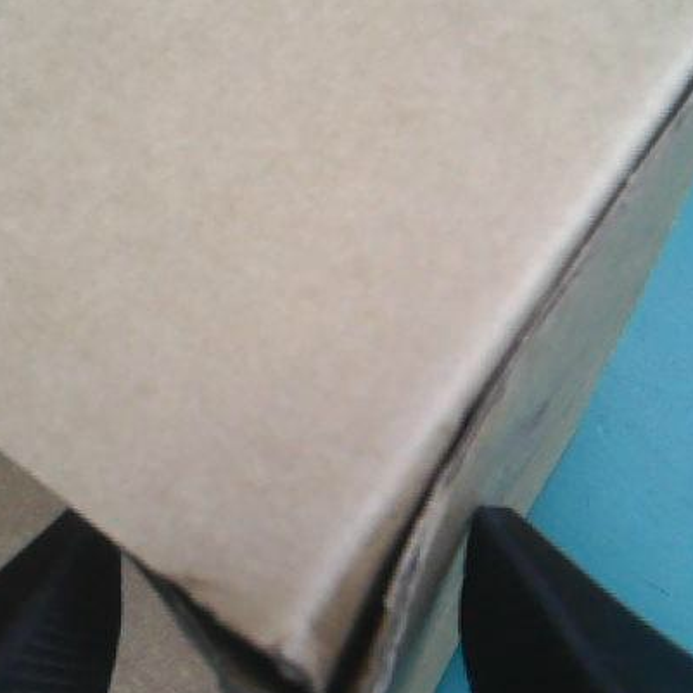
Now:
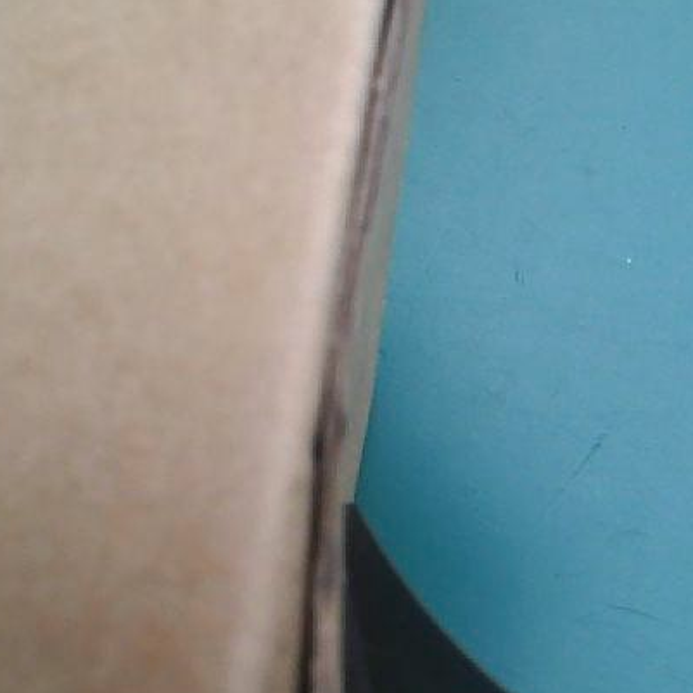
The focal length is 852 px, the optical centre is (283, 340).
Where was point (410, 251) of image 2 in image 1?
[662, 340]
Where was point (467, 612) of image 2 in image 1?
out of view
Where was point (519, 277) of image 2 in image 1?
out of view
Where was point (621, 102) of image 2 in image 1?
out of view
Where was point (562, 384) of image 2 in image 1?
out of view
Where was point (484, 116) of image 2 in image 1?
out of view
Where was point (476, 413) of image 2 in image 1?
[687, 518]
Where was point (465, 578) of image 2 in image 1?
hidden
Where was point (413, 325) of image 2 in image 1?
[645, 413]
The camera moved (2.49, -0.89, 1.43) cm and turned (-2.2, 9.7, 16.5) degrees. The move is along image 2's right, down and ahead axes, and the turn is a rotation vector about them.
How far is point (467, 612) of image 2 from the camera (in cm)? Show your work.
In image 1: out of view, so can't triangulate
Depth by eye ~ 24.2 cm
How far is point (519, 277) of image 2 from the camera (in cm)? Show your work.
In image 1: out of view, so can't triangulate
Depth by eye ~ 25.4 cm
